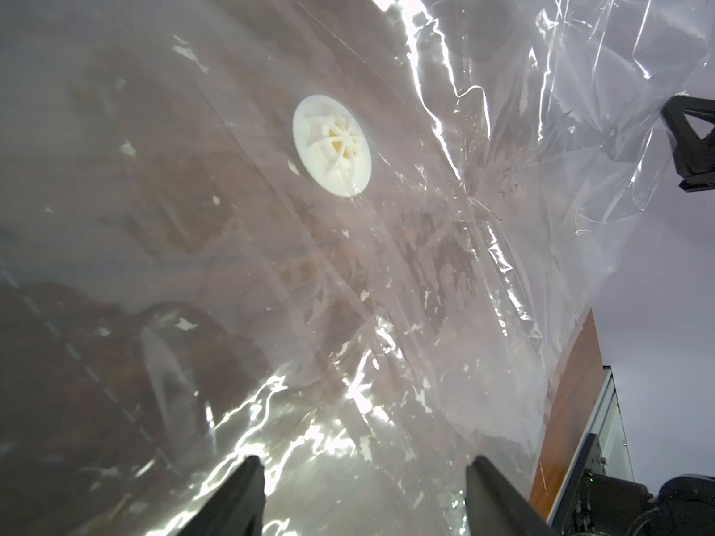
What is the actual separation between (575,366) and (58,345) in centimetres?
53.7

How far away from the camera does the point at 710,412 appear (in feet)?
1.50

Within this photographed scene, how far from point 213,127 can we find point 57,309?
8.1 cm

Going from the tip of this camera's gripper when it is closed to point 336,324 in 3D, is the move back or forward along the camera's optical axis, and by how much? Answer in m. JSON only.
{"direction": "forward", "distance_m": 0.069}

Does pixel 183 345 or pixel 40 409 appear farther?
pixel 183 345

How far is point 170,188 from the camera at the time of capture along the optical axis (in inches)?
4.60

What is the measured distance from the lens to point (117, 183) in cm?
10.7

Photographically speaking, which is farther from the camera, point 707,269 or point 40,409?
point 707,269

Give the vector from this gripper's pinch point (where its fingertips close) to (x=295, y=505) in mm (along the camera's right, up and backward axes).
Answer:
(-31, -52, -44)

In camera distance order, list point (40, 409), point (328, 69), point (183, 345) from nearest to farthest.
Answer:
point (40, 409) < point (183, 345) < point (328, 69)

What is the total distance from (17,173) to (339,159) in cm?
12.2

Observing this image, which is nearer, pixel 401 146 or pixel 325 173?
pixel 325 173

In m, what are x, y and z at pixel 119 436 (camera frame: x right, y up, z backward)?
(-0.082, -0.054, -0.103)

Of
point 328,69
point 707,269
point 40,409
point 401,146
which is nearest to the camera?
point 40,409

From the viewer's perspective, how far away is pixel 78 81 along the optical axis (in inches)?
4.05

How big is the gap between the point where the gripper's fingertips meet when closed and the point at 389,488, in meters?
0.11

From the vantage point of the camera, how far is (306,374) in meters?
0.15

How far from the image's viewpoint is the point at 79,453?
3.79 inches

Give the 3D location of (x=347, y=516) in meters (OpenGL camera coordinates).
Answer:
(-0.005, -0.123, -0.155)

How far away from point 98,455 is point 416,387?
0.16 meters

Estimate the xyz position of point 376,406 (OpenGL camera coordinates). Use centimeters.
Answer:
(1.2, -7.7, -17.7)

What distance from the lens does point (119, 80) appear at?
0.359ft

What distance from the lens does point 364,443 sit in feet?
0.55

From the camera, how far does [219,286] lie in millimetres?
128

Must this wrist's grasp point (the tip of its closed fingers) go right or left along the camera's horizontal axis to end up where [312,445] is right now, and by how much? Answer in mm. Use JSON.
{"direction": "left", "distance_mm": 24}

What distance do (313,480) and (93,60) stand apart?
183 millimetres

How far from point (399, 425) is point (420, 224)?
124 millimetres
